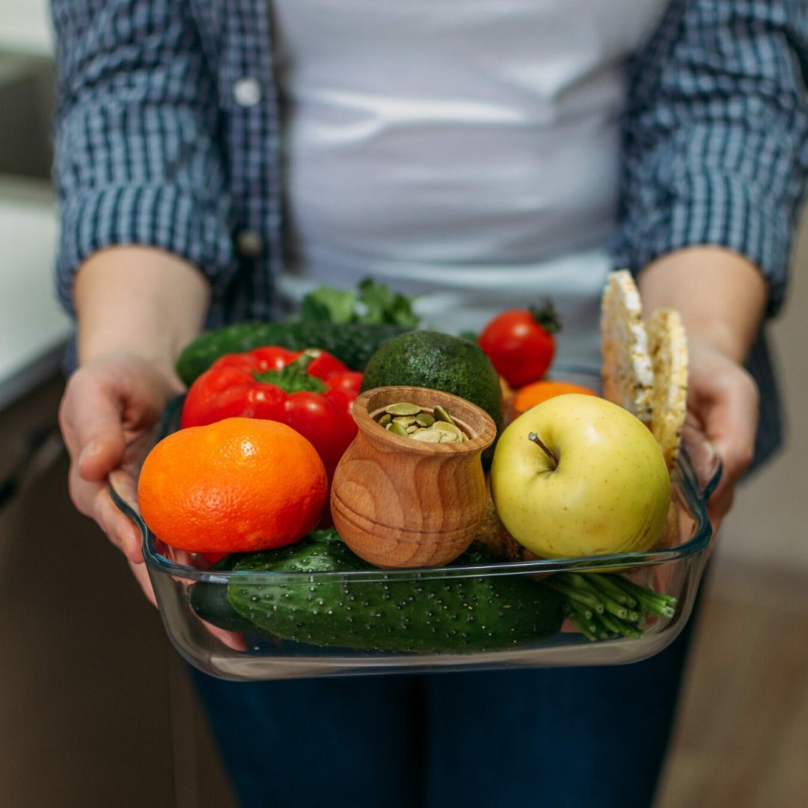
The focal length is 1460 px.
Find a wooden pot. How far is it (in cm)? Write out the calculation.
Pixel: (411, 484)
Opposite edges: (383, 566), (440, 392)
Apparent size = sqrt((440 - 383)**2 + (566 - 392)**2) = 183 px
Physical size ~ 7.4 cm
Depth = focal length * physical size / apparent size = 1460 * 7.4 / 183 = 59.0 cm
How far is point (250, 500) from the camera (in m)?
0.61
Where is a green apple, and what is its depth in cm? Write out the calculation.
Pixel: (580, 479)
Opposite edges: (494, 455), (669, 505)
Apparent size = sqrt((669 - 494)**2 + (505 - 455)**2) = 182 px
Physical size ~ 7.5 cm
Depth = focal length * physical size / apparent size = 1460 * 7.5 / 182 = 60.2 cm
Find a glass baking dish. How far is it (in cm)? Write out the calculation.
Pixel: (343, 659)
Opposite edges: (168, 625), (706, 557)
Apparent size = sqrt((706 - 168)**2 + (625 - 557)**2) = 542 px
Physical size ~ 23.4 cm
Depth = focal length * physical size / apparent size = 1460 * 23.4 / 542 = 63.0 cm
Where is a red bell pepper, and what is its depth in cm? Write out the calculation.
Pixel: (280, 395)
Opposite edges: (194, 382), (352, 405)
Apparent size = sqrt((352 - 194)**2 + (405 - 382)**2) = 160 px
Physical size ~ 7.4 cm
Depth = focal length * physical size / apparent size = 1460 * 7.4 / 160 = 67.5 cm
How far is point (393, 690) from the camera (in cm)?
88.4
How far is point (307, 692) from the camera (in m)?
0.87
